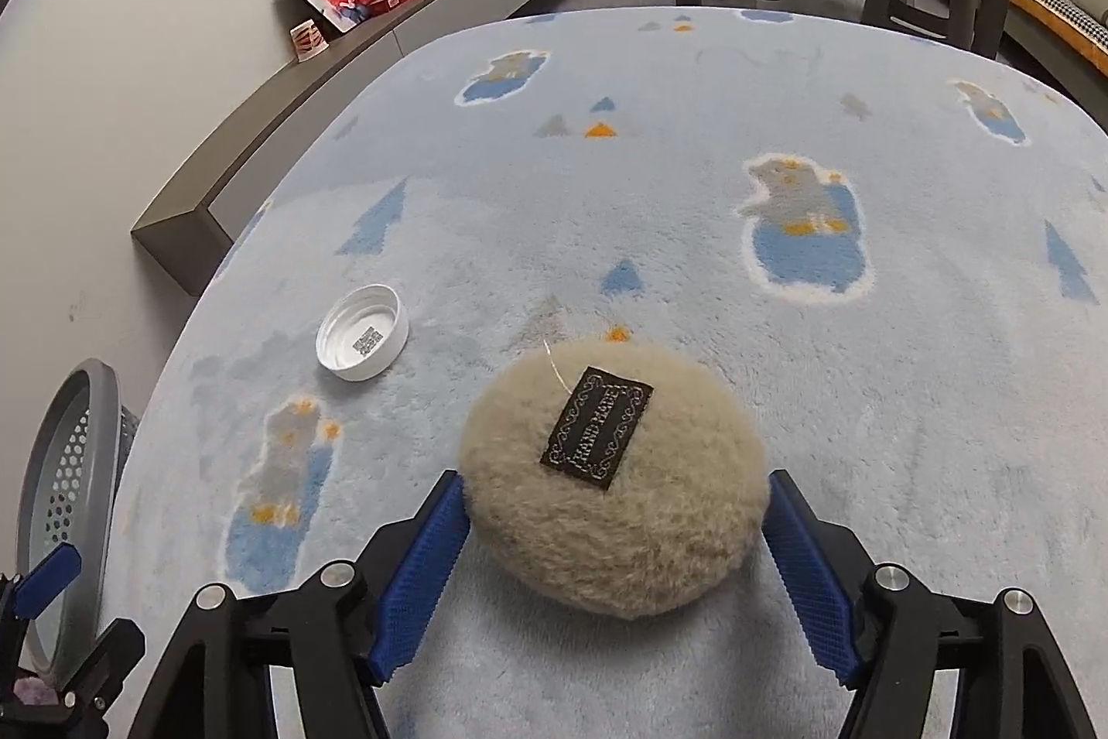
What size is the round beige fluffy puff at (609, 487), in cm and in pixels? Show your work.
Real size ~ 6.3 cm
Edge pixels: (576, 607), (650, 343)
Size in pixels = sqrt((650 - 576)**2 + (607 - 343)**2) = 274 px
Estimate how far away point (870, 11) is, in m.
0.855
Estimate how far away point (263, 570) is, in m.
0.127
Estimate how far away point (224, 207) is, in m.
0.460
